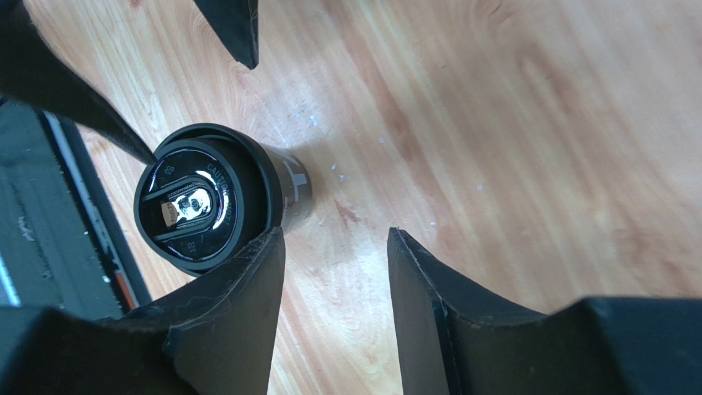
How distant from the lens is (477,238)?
276 mm

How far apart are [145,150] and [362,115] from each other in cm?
16.2

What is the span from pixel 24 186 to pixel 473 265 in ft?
1.41

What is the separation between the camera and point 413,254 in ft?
0.37

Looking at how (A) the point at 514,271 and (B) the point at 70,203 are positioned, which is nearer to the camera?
(A) the point at 514,271

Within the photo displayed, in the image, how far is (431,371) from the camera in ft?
0.26

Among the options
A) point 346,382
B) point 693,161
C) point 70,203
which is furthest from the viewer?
point 70,203

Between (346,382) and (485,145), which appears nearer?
(485,145)

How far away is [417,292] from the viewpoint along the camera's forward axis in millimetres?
92

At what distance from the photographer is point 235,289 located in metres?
0.09

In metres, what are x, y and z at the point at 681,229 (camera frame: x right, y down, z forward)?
(0.198, 0.019, 0.244)

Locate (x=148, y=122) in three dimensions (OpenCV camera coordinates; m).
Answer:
(-0.177, -0.066, 0.340)

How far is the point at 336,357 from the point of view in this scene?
0.31m

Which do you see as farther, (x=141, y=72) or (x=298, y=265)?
(x=141, y=72)

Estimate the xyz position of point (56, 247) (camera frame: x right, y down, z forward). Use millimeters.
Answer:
(-290, 50, 378)

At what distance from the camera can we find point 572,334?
0.127ft

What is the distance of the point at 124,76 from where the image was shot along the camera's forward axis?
0.34 metres

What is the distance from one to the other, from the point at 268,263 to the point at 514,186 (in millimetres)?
200

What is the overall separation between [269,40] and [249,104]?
0.05m

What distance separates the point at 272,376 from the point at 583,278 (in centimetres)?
24.5

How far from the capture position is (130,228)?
14.01 inches

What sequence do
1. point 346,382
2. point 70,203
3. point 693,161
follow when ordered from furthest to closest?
point 70,203, point 346,382, point 693,161

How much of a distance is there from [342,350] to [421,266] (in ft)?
0.76
